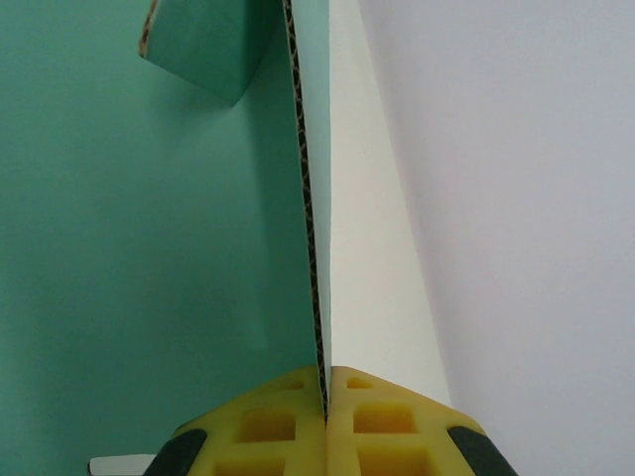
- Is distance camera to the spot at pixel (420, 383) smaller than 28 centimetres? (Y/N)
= N
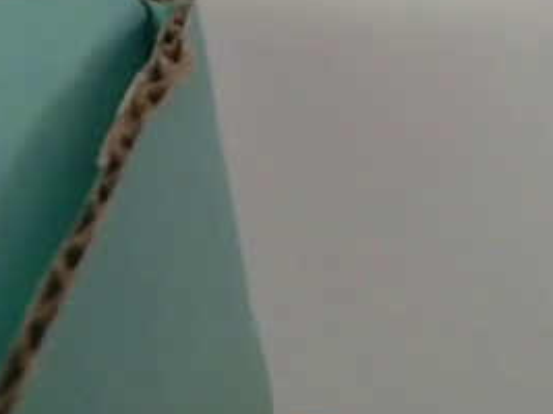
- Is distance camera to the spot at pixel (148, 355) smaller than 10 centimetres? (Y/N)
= Y
